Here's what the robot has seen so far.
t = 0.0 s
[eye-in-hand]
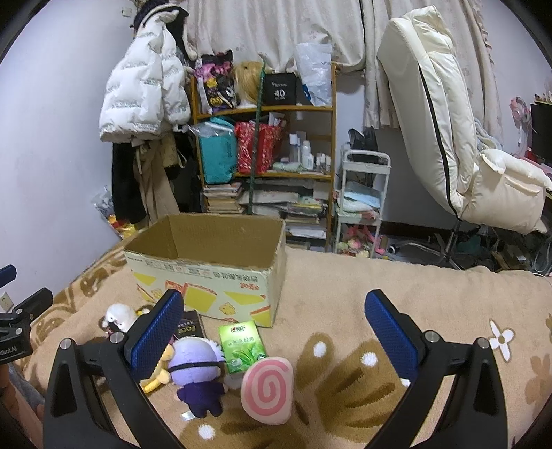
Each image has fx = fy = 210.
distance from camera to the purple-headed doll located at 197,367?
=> Roughly 7.6 in.
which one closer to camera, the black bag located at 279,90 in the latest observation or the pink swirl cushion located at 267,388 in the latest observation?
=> The pink swirl cushion.
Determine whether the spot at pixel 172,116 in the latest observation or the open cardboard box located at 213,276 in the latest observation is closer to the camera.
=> The open cardboard box located at 213,276 in the latest observation.
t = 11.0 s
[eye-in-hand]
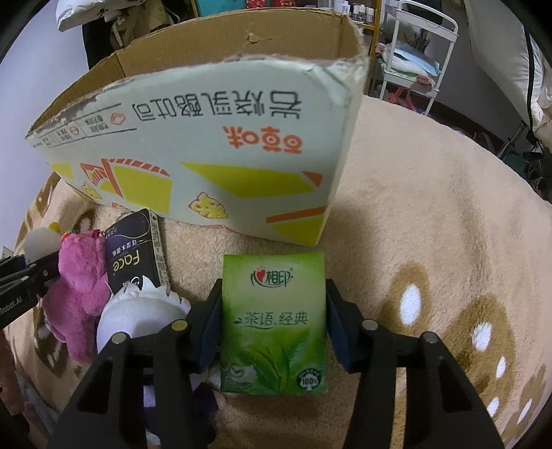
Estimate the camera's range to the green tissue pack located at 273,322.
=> Roughly 3.5 in.
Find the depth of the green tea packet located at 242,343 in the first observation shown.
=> Roughly 9.6 in.
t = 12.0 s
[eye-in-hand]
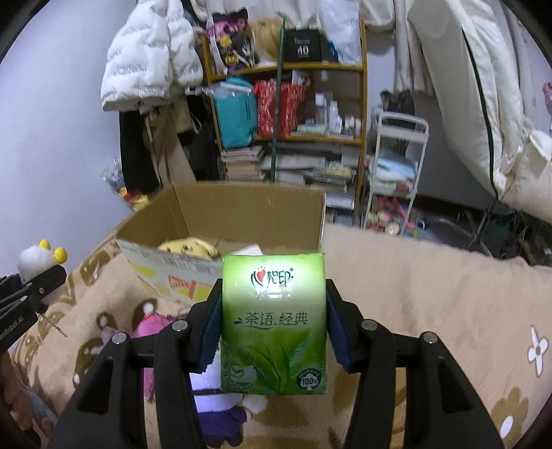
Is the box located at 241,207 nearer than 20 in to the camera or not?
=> Yes.
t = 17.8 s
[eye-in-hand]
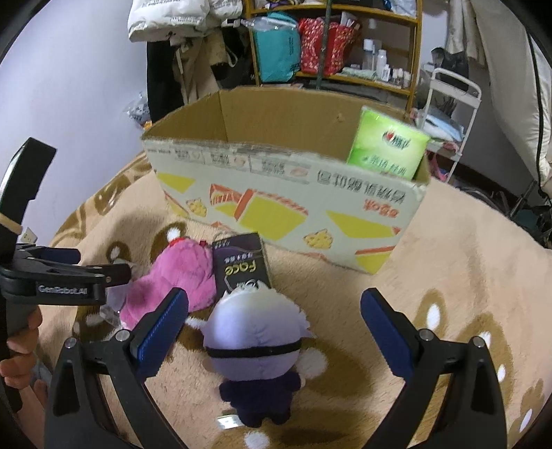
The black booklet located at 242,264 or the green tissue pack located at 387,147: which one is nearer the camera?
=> The green tissue pack.
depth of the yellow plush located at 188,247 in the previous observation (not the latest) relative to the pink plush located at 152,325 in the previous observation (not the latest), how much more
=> Roughly 3.4 in.
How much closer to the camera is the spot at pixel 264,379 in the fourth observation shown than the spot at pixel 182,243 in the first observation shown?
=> 12.2 in.
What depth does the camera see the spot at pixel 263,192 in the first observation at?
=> Roughly 44.0 in.
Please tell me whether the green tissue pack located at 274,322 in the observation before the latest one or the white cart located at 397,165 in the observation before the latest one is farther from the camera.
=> The white cart.
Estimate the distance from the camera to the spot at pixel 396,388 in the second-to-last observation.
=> Roughly 6.1 in.
